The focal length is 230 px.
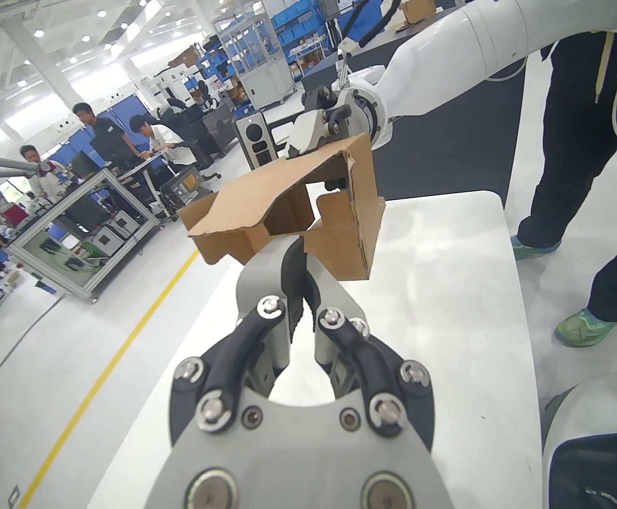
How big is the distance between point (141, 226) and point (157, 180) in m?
0.61

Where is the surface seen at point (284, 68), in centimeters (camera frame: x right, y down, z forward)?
(-33.3, -398.8, 470.7)

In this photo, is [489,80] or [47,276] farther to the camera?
[47,276]

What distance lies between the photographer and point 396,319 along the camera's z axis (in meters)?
0.35

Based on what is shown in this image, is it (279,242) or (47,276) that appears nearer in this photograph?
(279,242)

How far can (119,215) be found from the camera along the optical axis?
8.491 feet

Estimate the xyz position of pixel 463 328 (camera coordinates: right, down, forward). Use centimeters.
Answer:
(22.1, 9.6, 30.3)

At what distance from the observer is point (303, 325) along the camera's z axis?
0.42 m

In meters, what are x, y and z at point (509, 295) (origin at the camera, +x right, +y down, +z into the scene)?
(0.288, 0.053, 0.302)

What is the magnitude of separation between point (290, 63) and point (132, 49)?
3.71 metres

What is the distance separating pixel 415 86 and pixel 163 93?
4584 mm

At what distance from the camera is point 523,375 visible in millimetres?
242

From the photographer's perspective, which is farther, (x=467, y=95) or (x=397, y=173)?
(x=397, y=173)

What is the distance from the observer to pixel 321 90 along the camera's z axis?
0.18 metres

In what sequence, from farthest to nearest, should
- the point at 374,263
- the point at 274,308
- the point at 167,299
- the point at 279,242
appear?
the point at 167,299
the point at 374,263
the point at 279,242
the point at 274,308

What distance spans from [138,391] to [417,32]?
84.99 inches

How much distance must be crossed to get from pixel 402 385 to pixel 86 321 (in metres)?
3.11

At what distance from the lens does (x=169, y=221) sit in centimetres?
298.3

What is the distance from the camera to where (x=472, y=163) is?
89.7 cm

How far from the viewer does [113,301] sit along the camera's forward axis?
2.23 metres

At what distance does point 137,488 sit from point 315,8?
6651mm

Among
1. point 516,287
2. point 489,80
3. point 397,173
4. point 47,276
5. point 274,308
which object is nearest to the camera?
point 274,308

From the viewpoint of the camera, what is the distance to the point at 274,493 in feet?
0.15
